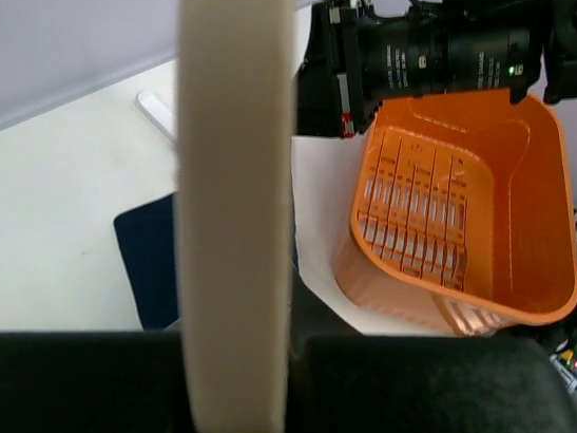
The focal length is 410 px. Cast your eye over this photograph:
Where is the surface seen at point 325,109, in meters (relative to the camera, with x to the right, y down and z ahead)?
(0.029, -0.086, 0.331)

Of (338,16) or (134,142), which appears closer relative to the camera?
(338,16)

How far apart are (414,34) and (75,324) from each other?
0.506 m

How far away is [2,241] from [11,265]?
0.041 metres

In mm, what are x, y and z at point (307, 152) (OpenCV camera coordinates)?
(32, -111, 717)

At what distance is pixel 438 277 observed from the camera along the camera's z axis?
2.036 ft

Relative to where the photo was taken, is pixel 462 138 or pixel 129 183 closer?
pixel 129 183

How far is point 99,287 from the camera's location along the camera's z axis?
0.546 m

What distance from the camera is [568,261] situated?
1.641ft

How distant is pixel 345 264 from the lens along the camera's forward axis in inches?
20.97

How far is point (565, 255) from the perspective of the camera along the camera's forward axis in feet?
1.665

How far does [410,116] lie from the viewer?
727mm

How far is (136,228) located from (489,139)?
603 mm

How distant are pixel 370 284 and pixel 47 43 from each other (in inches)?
23.56

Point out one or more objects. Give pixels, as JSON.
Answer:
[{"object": "wooden hanger", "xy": [236, 162]}]

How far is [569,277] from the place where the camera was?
19.29 inches

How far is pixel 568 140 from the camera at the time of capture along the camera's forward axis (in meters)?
0.768

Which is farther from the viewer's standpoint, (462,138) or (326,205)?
(462,138)
